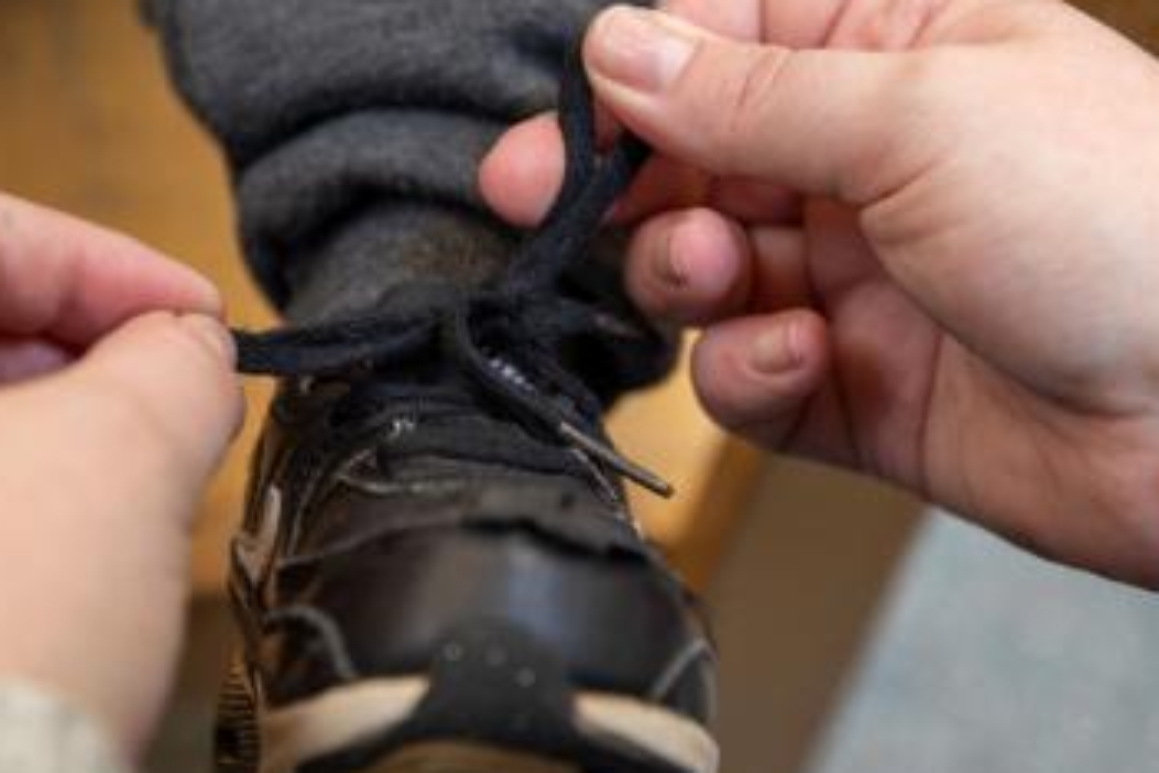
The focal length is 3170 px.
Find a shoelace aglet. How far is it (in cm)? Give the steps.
Location: (615, 460)
Endpoints: (556, 424), (675, 493)
Size in the image = sqrt((675 - 556)^2 + (493 - 424)^2) = 138 px
Physical size ≈ 2.6 cm
Depth = focal length * physical size / size in the image = 3170 * 2.6 / 138 = 59.7 cm
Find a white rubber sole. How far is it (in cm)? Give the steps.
Location: (460, 758)
Endpoints: (259, 754), (714, 758)
Size in the image = sqrt((714 - 259)^2 + (758 - 754)^2) = 455 px
Physical size ≈ 7.5 cm
Depth = focal length * physical size / size in the image = 3170 * 7.5 / 455 = 52.3 cm
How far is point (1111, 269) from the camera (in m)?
0.590
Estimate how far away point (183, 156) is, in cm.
78.1
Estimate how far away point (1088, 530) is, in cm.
64.1
